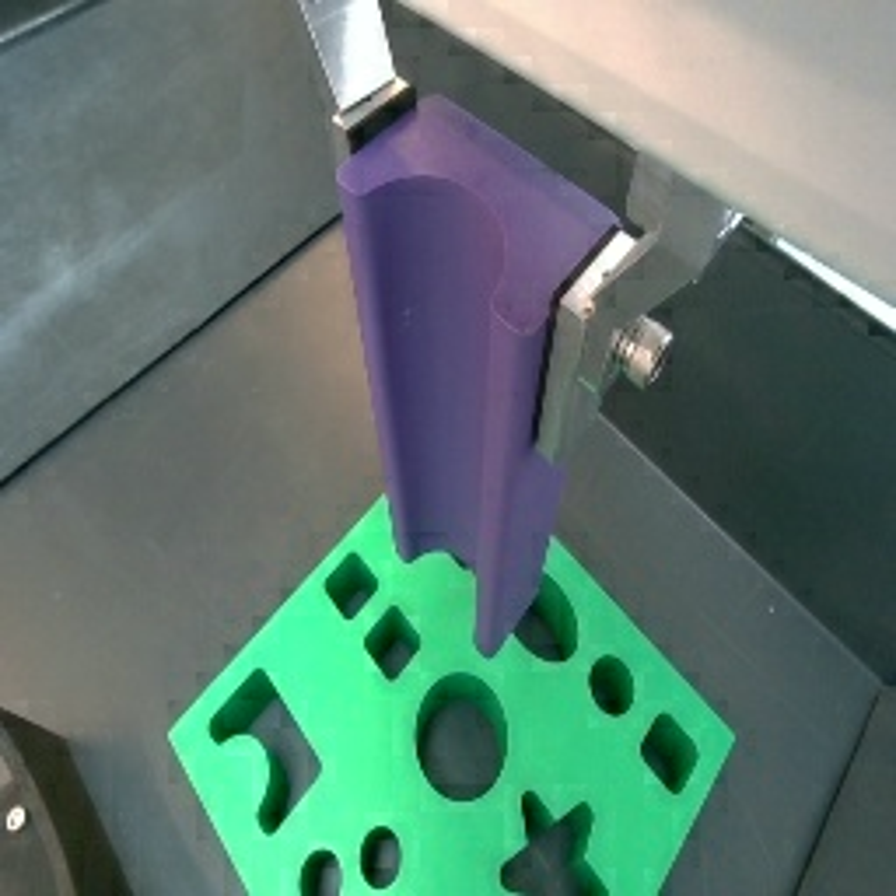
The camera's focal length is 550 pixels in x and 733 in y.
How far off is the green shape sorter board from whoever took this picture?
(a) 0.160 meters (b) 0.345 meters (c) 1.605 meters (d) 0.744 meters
(b) 0.345 meters
